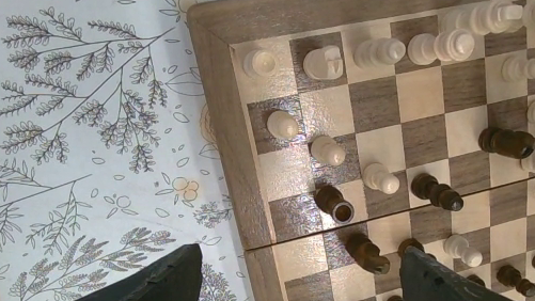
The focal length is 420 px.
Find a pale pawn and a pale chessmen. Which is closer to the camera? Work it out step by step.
Pale pawn: at (377, 176), depth ~ 25.2 cm
Pale chessmen: at (455, 45), depth ~ 20.7 cm
Comparison: 20.7 < 25.2
Answer: pale chessmen
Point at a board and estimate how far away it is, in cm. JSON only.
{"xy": [410, 117], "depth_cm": 26.2}
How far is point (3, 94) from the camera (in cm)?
23.2
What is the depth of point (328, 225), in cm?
27.0
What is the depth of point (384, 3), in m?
0.24
